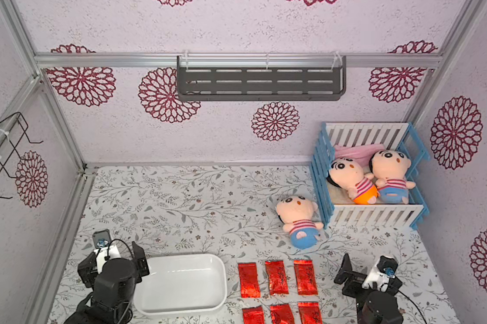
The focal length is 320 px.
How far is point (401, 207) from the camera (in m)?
0.99
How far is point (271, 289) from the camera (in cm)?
91.8
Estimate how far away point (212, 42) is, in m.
0.93
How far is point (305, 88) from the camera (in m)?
0.95
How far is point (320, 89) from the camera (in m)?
0.96
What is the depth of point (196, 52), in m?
0.95
